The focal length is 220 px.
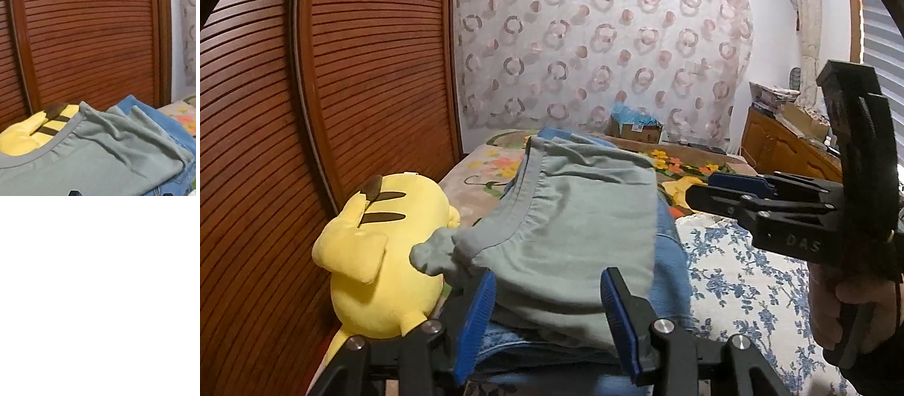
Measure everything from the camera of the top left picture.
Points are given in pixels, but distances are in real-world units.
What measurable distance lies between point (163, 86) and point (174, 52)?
1010 mm

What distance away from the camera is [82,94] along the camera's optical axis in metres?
0.88

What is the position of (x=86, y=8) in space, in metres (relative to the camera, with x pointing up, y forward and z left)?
(0.353, 0.807, 0.051)

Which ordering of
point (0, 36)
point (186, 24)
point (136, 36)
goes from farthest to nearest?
point (186, 24)
point (136, 36)
point (0, 36)

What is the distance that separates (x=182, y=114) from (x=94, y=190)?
0.94 metres

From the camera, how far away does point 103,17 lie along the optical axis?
34.07 inches

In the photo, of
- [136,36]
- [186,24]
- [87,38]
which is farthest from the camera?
[186,24]

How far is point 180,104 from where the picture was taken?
1.12 metres

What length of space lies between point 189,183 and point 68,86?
677mm

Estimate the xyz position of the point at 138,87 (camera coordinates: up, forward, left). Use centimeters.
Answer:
(5.6, 108.9, -20.1)

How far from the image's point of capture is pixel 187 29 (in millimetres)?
1877

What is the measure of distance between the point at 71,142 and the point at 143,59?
90.8 centimetres

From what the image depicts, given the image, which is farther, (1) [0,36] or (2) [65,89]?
(2) [65,89]

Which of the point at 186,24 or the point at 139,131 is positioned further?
the point at 186,24

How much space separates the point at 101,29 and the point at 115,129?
713mm

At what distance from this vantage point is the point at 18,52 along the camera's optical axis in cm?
68.7

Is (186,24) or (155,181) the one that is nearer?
(155,181)

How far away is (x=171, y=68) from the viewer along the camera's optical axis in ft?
6.72

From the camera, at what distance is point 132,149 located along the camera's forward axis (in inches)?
8.17

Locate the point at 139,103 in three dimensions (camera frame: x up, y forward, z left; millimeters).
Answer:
(-6, 285, -55)

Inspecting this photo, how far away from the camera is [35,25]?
0.70m

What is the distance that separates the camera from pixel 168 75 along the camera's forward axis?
2.03 meters

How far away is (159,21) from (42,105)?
0.73 m
